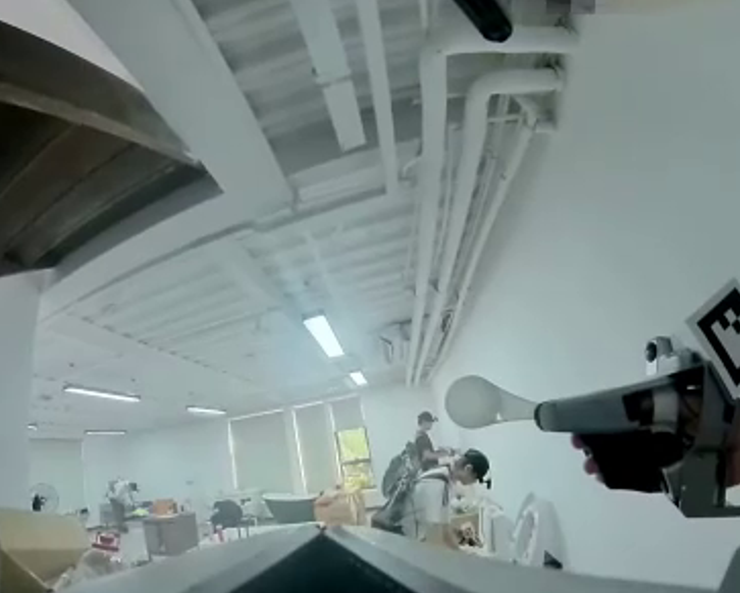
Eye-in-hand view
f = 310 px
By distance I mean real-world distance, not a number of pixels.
Euclidean point column 394, row 188–point column 388, row 290:
1.61 m
estimated depth of point column 463, row 180:
1.39 m
depth to point column 388, row 290:
2.95 m
sensor-to-point column 321, row 473 distance:
4.10 m
3D dist point column 400, row 347 to point column 321, row 473:
2.32 m
point column 394, row 188 vs point column 400, row 347 farther:
Point column 400, row 347
point column 380, row 402/point column 341, row 304 closer to camera:
Point column 341, row 304
distance from point column 463, row 180 to point column 380, row 402:
3.95 m
